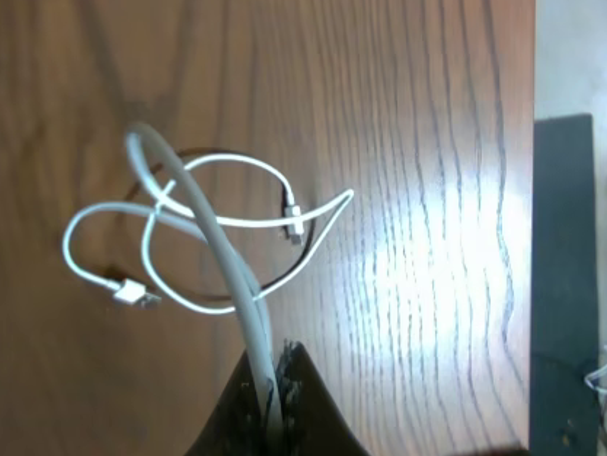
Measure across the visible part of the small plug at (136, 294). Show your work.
Physical size ~ 2.5 cm
Endpoints: (119, 288), (159, 302)
Size in the image = sqrt((159 - 119)**2 + (302 - 288)**2) = 42 px
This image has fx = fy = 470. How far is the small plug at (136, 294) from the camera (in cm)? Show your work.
Depth = focal length * physical size / size in the image = 470 * 2.5 / 42 = 28.0 cm
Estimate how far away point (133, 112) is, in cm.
26.7
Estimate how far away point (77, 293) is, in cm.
28.4
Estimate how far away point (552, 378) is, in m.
1.314
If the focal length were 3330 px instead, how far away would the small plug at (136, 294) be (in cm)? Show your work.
Depth = focal length * physical size / size in the image = 3330 * 2.5 / 42 = 198.2 cm
